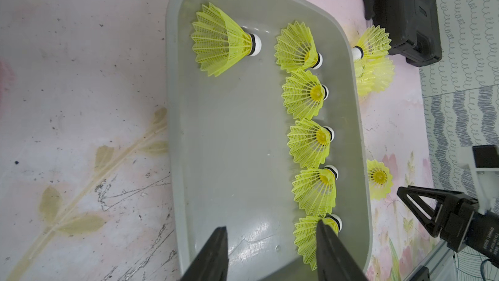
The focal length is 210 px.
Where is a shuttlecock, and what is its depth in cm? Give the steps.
Position in the image: (225, 43)
Edge pixels: (201, 69), (235, 22)
Size in the image = sqrt((235 - 201)^2 + (69 - 22)^2) = 58 px
Physical size: about 6.3 cm
Depth = focal length * physical size / size in the image = 210 * 6.3 / 58 = 22.8 cm
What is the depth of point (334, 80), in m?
0.328
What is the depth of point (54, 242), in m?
0.161
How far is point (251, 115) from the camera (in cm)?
26.9
